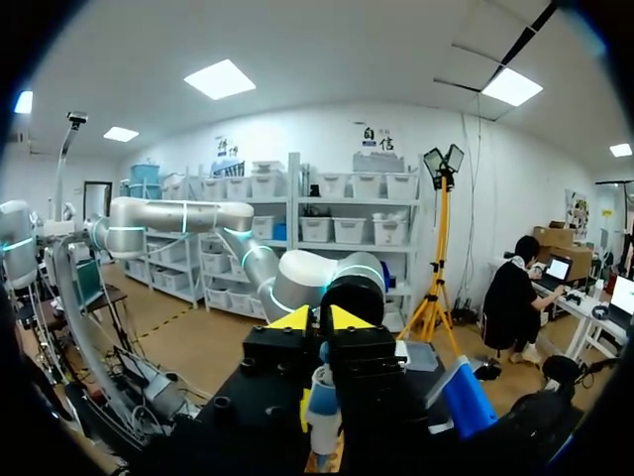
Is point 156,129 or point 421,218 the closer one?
point 421,218

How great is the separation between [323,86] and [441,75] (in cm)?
127.8

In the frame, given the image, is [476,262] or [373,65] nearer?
[373,65]

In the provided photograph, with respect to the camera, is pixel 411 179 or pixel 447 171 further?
pixel 411 179

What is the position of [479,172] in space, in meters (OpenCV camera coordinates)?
(1.977, -0.739, 1.974)

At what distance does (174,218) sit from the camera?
0.507 meters

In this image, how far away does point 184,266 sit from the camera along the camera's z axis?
2310 mm

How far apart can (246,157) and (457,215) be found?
8.972ft

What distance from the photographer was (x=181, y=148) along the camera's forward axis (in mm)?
2726

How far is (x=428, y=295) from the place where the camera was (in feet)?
5.258

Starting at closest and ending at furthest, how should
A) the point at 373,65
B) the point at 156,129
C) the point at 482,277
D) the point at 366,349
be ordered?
the point at 366,349
the point at 373,65
the point at 482,277
the point at 156,129

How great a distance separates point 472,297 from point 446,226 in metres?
1.343

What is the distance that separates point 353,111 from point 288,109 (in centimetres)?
82.6

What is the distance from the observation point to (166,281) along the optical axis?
238.5 cm

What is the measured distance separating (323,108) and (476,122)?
206.6cm

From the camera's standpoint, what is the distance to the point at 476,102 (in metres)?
1.599

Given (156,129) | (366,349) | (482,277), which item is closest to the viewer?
(366,349)

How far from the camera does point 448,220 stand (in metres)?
2.110

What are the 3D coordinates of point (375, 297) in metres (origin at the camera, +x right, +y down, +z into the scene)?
(0.058, 0.069, 0.207)

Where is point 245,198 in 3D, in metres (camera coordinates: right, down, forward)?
(-0.784, -0.336, 2.045)

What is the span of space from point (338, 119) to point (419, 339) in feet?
8.539

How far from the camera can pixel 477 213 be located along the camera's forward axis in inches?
79.68

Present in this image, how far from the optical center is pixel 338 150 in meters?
2.288
